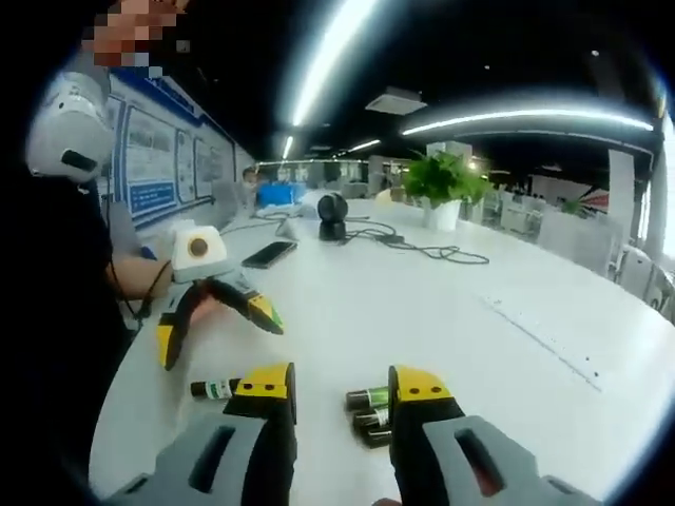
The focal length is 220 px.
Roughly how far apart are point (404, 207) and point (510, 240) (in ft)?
2.66

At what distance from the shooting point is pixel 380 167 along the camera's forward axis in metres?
5.79

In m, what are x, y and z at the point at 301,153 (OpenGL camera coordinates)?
(-1.392, 3.034, -5.749)

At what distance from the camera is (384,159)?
18.737 feet

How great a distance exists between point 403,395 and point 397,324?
8.71 inches

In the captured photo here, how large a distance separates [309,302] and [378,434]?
24.0 centimetres

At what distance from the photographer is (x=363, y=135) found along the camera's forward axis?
540.5cm

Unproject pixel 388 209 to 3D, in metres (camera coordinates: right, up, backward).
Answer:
(0.235, 0.305, -1.315)

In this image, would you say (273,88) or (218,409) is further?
(273,88)

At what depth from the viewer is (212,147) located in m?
3.34

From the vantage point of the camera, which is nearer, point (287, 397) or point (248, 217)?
point (287, 397)

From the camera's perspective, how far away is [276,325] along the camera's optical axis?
0.698ft

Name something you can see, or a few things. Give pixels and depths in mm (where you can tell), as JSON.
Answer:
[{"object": "potted plant", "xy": [437, 185], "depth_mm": 726}, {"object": "phone", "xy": [268, 253], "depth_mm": 531}, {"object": "loose bottles", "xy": [370, 415], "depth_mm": 148}, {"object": "cable", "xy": [422, 247]}]

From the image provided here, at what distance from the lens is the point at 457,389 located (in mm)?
179

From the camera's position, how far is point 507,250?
0.61 meters

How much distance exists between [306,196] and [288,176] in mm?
5394

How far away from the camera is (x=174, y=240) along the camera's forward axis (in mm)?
228

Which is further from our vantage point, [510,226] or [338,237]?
[510,226]
